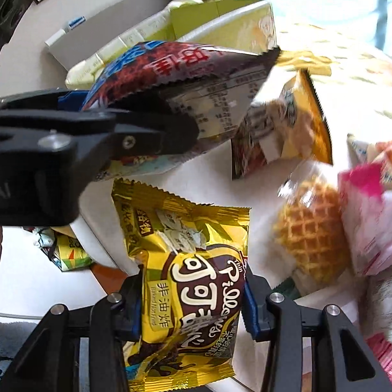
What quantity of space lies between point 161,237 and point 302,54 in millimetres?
317

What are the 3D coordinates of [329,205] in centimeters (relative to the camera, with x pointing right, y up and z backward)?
(10.0, -0.5, -12.5)

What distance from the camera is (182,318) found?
0.219ft

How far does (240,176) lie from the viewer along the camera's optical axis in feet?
0.53

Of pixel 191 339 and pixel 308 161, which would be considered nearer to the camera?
pixel 191 339

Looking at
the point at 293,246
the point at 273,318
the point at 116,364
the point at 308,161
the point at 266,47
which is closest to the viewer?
the point at 116,364

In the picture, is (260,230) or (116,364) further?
(260,230)

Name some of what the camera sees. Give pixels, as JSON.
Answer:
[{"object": "clear-wrapped waffle", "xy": [309, 232]}, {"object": "pink packet", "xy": [370, 212]}, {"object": "Sponge Crunch bag", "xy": [186, 77]}]

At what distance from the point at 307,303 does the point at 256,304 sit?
75 millimetres

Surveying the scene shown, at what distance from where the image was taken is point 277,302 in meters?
0.07

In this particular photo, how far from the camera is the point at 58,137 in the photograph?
0.121 ft

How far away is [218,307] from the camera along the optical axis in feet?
0.24

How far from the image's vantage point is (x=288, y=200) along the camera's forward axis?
0.464 ft

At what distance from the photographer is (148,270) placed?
73 millimetres

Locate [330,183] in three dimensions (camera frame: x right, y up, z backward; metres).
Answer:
(0.108, 0.012, -0.133)

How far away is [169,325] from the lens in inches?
2.57

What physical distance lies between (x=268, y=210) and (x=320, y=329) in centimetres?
10.1

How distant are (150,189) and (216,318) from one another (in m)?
0.07
